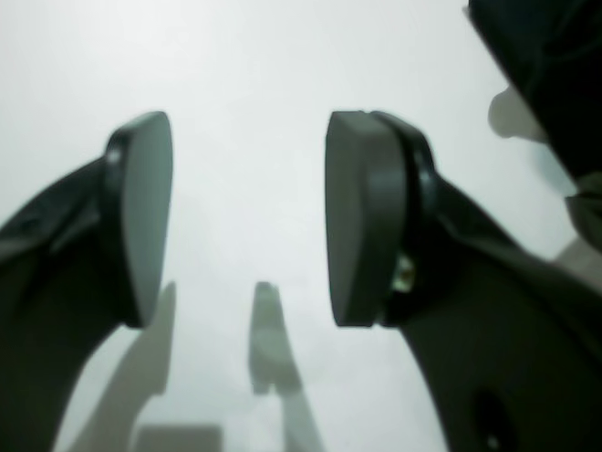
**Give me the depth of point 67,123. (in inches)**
Point 67,123 sits about 9.5in away.

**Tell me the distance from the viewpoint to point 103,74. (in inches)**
I'd say 9.8in.

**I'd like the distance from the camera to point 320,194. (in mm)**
It's about 241mm away.

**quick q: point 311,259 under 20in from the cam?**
Yes

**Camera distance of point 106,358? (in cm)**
It's about 22.0cm away.

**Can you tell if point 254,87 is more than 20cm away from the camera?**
Yes

